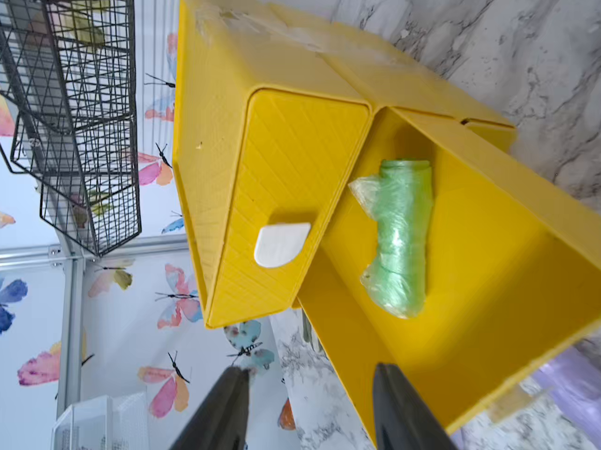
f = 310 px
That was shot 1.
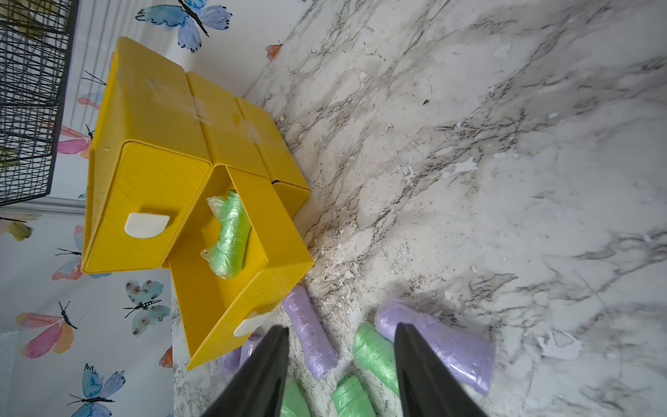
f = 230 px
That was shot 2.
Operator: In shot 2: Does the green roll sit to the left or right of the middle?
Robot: Left
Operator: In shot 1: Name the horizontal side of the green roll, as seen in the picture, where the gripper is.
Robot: Left
